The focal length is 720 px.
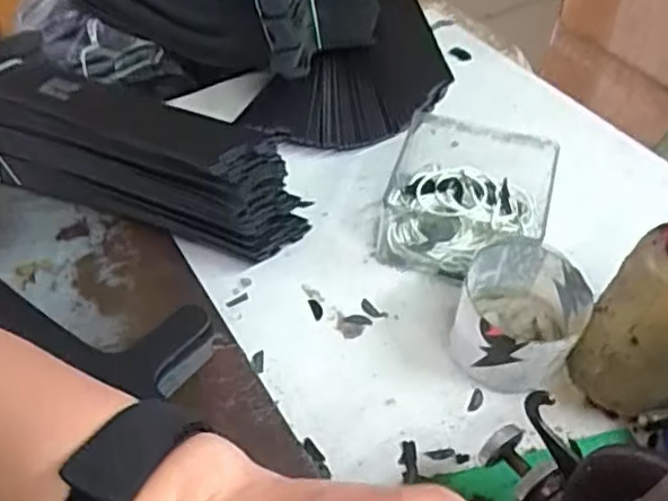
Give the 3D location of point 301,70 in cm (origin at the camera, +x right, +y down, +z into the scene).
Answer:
(-2.4, -12.8, 52.8)

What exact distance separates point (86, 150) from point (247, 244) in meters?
0.116

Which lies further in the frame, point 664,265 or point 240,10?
point 240,10

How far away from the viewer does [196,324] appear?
37.8 centimetres

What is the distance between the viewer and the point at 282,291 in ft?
1.504

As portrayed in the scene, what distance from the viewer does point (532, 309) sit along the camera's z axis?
17.37 inches

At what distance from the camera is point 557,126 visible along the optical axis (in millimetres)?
589

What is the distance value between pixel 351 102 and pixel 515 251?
0.201m

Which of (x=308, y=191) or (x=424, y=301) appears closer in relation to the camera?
(x=424, y=301)

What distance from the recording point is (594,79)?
170.2cm

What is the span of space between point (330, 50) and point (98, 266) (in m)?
0.236

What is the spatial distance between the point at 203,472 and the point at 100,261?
0.281m

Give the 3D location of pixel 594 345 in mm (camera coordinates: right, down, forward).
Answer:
(139, 52, 394)

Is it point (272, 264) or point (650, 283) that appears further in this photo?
point (272, 264)

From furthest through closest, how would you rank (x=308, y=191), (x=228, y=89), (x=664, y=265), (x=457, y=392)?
(x=228, y=89) → (x=308, y=191) → (x=457, y=392) → (x=664, y=265)

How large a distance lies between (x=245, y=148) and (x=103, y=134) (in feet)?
0.287

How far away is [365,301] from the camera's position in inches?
17.84

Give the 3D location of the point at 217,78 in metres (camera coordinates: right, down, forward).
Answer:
(-0.098, -0.142, 0.608)

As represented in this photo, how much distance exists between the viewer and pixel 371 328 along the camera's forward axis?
441 millimetres

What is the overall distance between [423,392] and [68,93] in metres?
0.276

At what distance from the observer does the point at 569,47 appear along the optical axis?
1.709 metres

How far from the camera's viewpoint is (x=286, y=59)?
515 mm

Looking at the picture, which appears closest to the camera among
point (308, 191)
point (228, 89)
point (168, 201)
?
point (168, 201)
